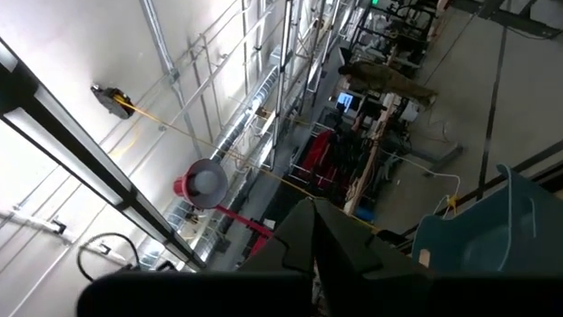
What's the z-distance of pixel (472, 134) from the camera? Use feet. Leave out the unit. 8.9
Nearer to camera: pixel (54, 136), or pixel (465, 59)? pixel (54, 136)
Looking at this photo, what's the depth of pixel (401, 222)? Use feet. Leave out the unit. 11.4
Along the viewing direction, how far away is pixel (131, 215)? Use feet. Leave out the unit. 8.0
What's the z-distance of pixel (220, 144) from the camera? Use feet. Leave out the unit. 15.8
